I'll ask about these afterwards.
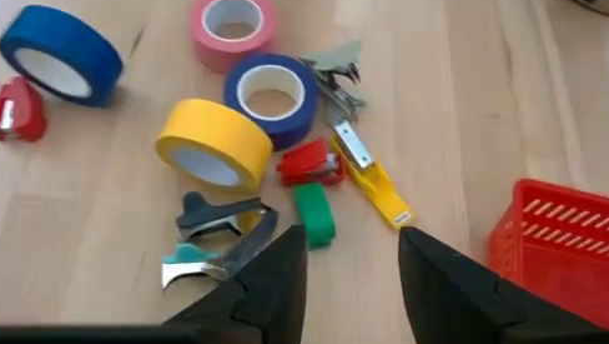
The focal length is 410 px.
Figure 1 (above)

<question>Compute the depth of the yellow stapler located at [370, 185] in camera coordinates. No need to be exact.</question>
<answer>26 cm.</answer>
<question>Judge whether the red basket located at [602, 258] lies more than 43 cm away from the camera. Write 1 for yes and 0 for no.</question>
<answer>0</answer>
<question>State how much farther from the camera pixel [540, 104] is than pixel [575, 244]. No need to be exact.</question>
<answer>6 cm.</answer>
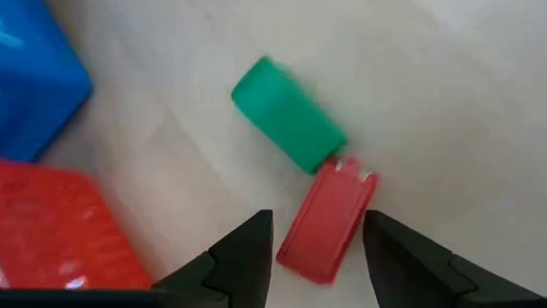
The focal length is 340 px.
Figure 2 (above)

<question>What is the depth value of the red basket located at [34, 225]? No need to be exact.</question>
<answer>12 cm.</answer>
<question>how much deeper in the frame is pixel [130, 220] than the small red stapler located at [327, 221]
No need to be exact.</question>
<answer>6 cm.</answer>
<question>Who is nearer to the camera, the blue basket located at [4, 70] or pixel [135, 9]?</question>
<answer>The blue basket located at [4, 70].</answer>
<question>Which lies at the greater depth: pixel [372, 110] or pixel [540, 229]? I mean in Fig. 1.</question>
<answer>Pixel [372, 110].</answer>
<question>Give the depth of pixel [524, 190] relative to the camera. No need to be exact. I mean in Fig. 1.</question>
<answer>21 cm.</answer>
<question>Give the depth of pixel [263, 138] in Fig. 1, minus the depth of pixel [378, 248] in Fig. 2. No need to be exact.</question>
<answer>13 cm.</answer>
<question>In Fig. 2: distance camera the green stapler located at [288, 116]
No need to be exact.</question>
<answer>10 cm.</answer>
